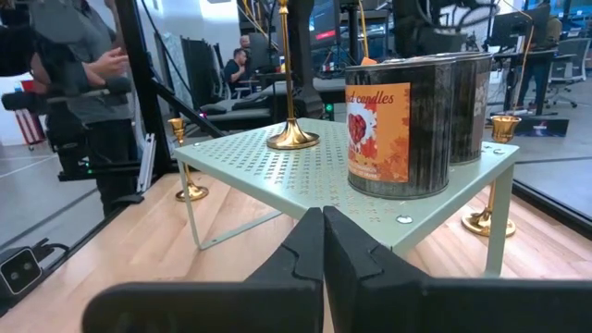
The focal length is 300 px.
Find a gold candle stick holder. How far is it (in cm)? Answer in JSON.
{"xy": [477, 221], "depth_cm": 43.9}
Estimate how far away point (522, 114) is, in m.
3.823
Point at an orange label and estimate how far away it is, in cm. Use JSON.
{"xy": [379, 106], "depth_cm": 19.1}
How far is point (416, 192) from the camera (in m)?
0.203
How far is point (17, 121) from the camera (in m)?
3.387
